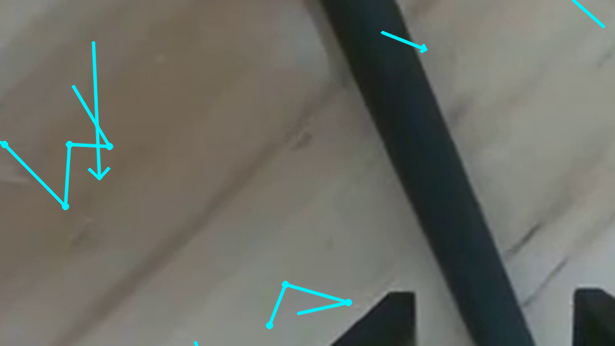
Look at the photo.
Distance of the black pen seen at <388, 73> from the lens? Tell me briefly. Close to 10.6 cm.
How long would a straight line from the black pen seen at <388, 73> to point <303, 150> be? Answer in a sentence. I'd say 1.8 cm.
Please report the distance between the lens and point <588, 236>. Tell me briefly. 12.9 cm or so.
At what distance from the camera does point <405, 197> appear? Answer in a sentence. Its depth is about 11.8 cm.
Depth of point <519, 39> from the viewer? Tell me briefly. Somewhere near 11.7 cm.
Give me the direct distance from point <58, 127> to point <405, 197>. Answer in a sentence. The distance is about 5.2 cm.
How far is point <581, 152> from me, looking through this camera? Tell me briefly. 12.4 cm from the camera.
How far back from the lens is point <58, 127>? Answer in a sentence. I'd say 10.4 cm.
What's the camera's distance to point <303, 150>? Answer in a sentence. That's 11.3 cm.
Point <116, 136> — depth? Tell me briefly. Depth: 10.6 cm.
